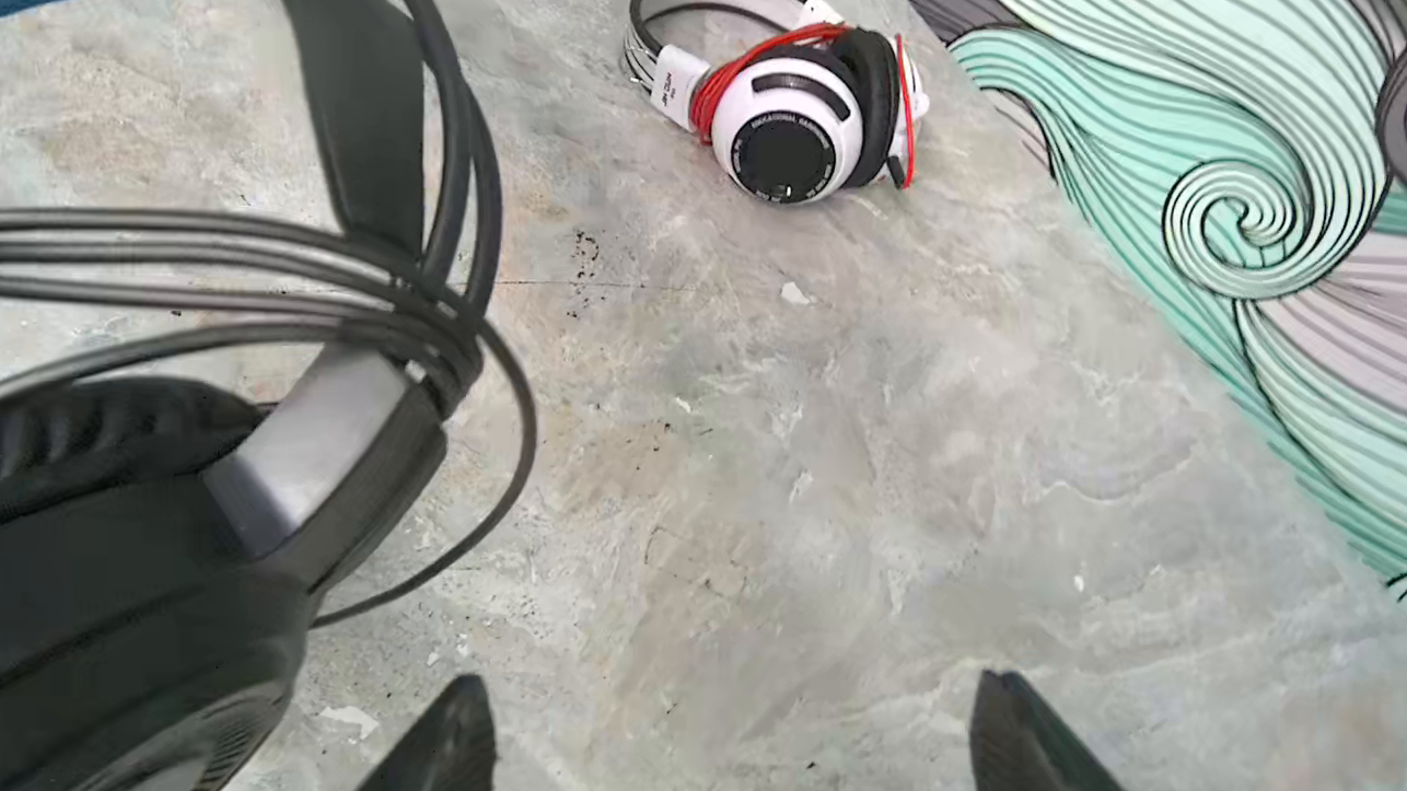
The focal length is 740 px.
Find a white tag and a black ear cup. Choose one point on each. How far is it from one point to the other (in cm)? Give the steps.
White tag: pixel (676, 71), depth: about 47.6 cm
Black ear cup: pixel (867, 53), depth: about 49.0 cm
Offset across the image: about 12.6 cm
Depth offset = 49.0 - 47.6 = 1.4 cm
Total distance = sqrt(offset across the image^2 + depth offset^2) = sqrt(12.6^2 + 1.4^2) = 12.7 cm
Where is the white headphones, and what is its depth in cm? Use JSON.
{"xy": [801, 117], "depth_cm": 44.9}
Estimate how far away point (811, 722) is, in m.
0.370
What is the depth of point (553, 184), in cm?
46.6
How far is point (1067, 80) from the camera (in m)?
0.647
